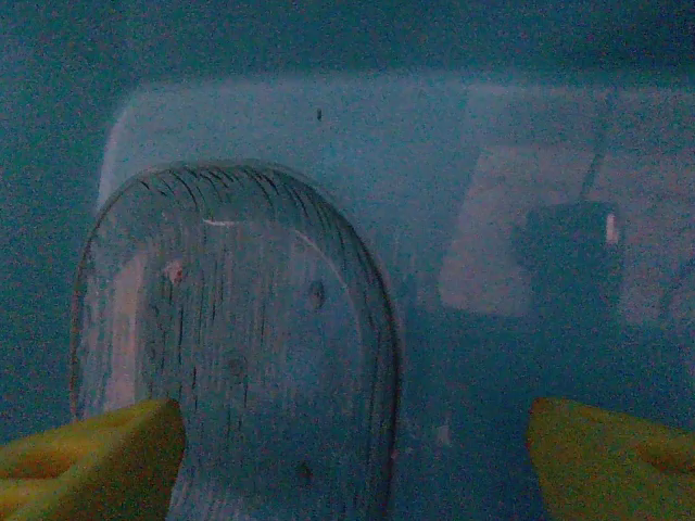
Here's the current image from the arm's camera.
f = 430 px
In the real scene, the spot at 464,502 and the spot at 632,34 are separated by 13.0cm, point to point.
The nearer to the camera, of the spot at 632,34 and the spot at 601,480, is the spot at 601,480.
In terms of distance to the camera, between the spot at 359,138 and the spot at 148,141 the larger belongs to the spot at 148,141.
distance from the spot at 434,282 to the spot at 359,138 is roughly 5.2cm
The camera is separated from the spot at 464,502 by 12.3cm.
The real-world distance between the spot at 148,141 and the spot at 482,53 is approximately 13.7cm.
